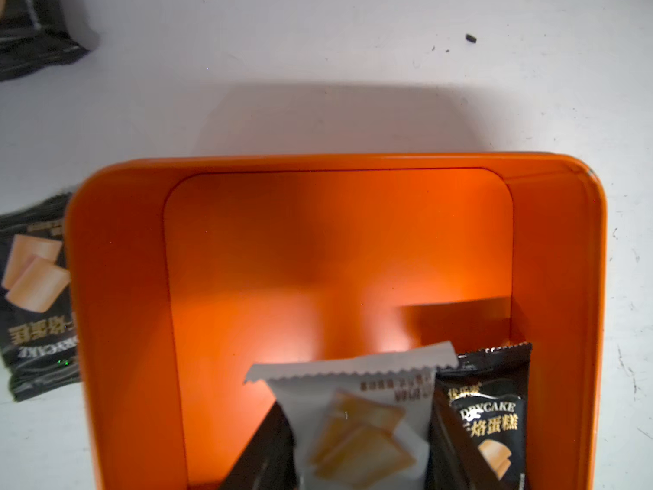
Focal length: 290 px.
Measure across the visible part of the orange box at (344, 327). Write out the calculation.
Physical span ~ 18.6 cm
Opposite edges: (77, 327), (602, 327)
Apparent span = 602 - 77 = 525 px
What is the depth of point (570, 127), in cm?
16.4
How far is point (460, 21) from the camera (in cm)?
15.1
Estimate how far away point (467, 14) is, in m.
0.151
